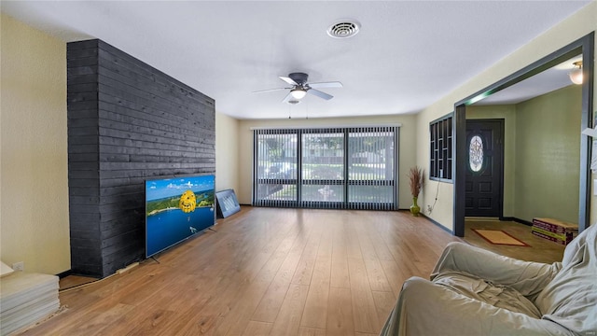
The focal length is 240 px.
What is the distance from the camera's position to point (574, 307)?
1115 mm

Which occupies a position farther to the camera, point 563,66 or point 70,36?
point 563,66

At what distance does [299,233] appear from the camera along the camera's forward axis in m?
4.25

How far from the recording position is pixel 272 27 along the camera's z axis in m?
2.24

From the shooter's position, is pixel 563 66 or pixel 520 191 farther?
pixel 520 191

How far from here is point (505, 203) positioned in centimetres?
539

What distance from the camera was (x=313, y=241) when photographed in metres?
3.86

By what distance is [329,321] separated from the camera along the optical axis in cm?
190

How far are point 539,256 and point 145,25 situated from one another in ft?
17.8

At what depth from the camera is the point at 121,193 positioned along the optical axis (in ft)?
9.27

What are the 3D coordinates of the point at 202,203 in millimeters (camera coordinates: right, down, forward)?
(-1602, 602, 4078)

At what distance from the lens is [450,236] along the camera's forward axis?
163 inches

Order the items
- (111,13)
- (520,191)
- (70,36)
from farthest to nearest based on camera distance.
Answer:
(520,191)
(70,36)
(111,13)

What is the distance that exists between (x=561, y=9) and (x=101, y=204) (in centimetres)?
461

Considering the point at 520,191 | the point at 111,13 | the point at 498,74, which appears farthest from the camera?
the point at 520,191

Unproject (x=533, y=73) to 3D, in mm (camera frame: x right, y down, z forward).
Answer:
(2513, -1014, 2607)

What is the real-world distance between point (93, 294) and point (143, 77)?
97.8 inches

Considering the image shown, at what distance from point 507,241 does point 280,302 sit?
13.0ft

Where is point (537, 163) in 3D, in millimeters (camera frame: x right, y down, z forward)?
(4753, -83, 4836)

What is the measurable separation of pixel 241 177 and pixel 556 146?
694cm

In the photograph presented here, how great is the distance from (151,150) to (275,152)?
3843mm

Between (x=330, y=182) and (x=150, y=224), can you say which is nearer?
(x=150, y=224)

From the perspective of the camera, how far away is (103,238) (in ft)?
8.52
